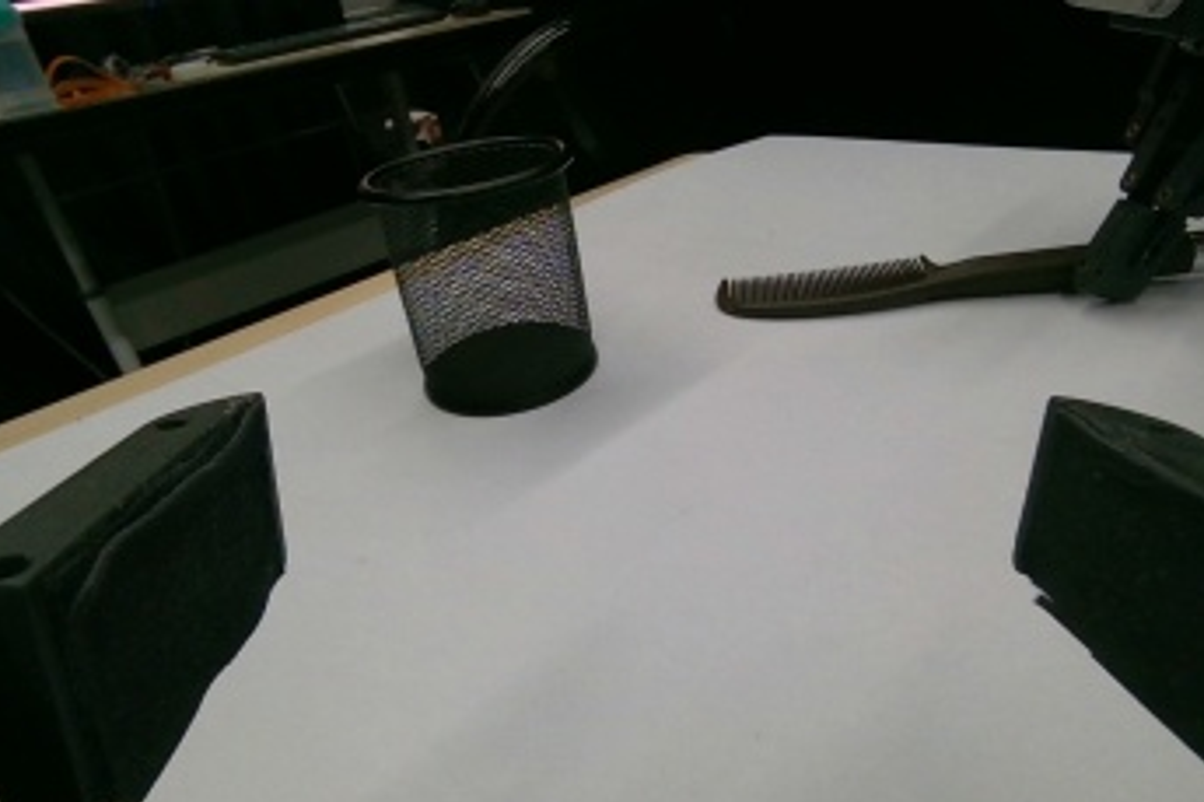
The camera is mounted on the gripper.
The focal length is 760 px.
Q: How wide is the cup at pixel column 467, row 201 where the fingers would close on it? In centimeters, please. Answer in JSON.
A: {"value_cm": 7.6}
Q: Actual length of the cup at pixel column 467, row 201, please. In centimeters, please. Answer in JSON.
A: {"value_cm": 12.3}
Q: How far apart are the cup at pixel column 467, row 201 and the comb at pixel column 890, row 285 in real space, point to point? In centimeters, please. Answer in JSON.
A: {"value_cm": 21.0}
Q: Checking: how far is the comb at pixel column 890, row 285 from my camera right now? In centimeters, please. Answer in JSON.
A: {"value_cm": 36.8}
